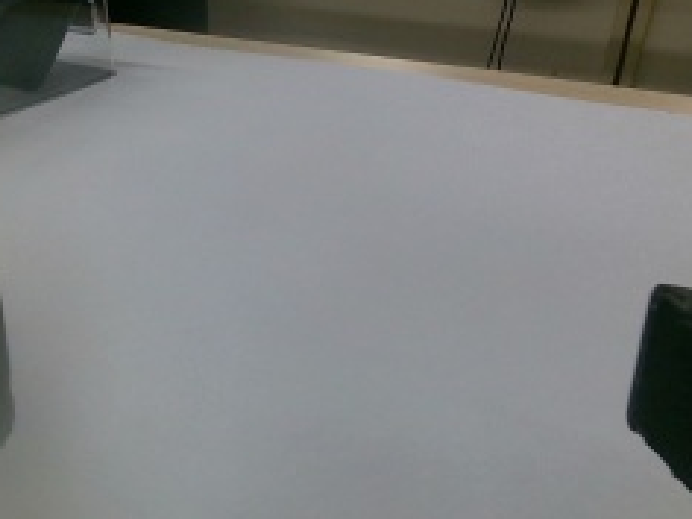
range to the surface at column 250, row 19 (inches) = 69.1
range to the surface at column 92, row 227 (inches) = 11.0
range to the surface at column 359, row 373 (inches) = 8.0
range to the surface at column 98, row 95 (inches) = 17.2
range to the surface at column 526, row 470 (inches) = 6.8
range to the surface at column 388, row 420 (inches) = 7.4
